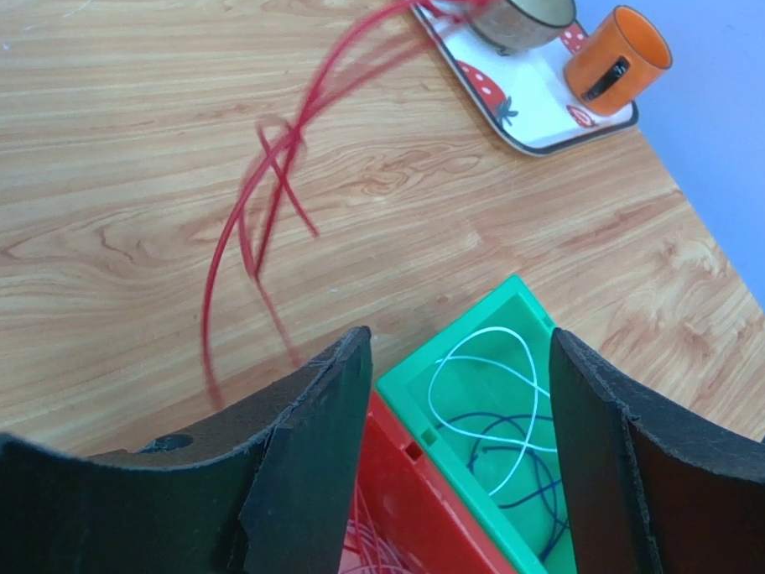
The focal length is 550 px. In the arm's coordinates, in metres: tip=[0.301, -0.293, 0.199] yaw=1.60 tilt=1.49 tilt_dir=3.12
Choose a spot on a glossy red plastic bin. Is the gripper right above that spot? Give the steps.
Glossy red plastic bin: at (423, 518)
Going straight down, the gripper lands at: (280, 486)
Offset right in the image ≈ 0.059 m
Offset up in the image ≈ -0.017 m
Image right, in the arm's axes = (cos(yaw), sin(yaw)) = (cos(1.60), sin(1.60)) = (-0.029, 1.000)
Image up, in the arm's axes = (-sin(yaw), cos(yaw)) = (-1.000, -0.029)
Move = offset right × image right + offset up × image up = 0.059 × (-0.029, 1.000) + (-0.017) × (-1.000, -0.029) = (0.015, 0.059) m
Goal = tip + move = (0.301, -0.293) + (0.015, 0.059) = (0.316, -0.234) m
Distance to move = √(0.015² + 0.059²) = 0.061 m
Lined up (within 0.02 m)? 0.061 ≥ 0.02, so no
